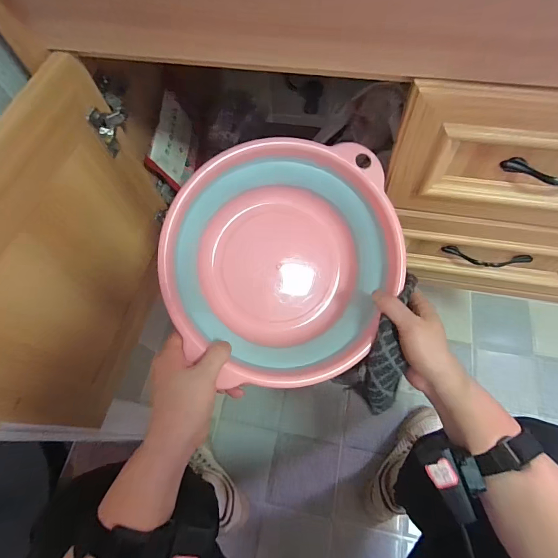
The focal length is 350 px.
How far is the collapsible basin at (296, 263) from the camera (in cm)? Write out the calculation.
Endpoints: (280, 138), (280, 389)
True span: about 30.4 cm
Span in the image = 389 - 138 = 251 px
Depth = focal length * true span / span in the image = 350 * 30.4 / 251 = 42.4 cm
